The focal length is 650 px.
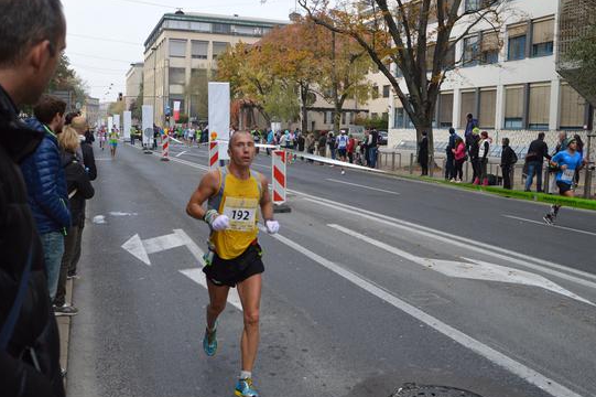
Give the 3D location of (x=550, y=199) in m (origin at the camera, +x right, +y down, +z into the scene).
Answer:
(6.74, 0.01, 17.54)

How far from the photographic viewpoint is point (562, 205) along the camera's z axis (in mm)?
16729

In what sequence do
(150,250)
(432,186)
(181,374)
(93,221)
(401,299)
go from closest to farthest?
1. (181,374)
2. (401,299)
3. (150,250)
4. (93,221)
5. (432,186)

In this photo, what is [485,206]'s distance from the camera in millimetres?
16102

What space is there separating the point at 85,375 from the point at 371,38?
81.2ft

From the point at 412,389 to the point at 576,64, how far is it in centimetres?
2114

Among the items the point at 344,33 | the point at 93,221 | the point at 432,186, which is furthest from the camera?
the point at 344,33

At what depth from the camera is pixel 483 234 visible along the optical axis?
11397mm

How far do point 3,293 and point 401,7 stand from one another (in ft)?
85.3

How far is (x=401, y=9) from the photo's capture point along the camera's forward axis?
25.8m

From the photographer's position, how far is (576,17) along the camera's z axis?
77.9 ft

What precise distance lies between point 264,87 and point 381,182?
123ft

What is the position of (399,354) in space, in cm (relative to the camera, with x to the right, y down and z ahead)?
(79, 122, 514)

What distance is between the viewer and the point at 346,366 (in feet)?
15.9

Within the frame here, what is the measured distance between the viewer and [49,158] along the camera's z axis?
456 cm

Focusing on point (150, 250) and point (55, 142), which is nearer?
point (55, 142)

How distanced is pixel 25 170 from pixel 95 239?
590cm

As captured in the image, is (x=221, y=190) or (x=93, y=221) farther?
(x=93, y=221)

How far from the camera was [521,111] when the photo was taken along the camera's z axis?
34.7 metres

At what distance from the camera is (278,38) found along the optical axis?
48493 mm

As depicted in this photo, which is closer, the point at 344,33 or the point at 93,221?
the point at 93,221

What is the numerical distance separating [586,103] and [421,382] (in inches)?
1140

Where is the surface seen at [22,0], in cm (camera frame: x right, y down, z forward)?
(-70, -50, 162)
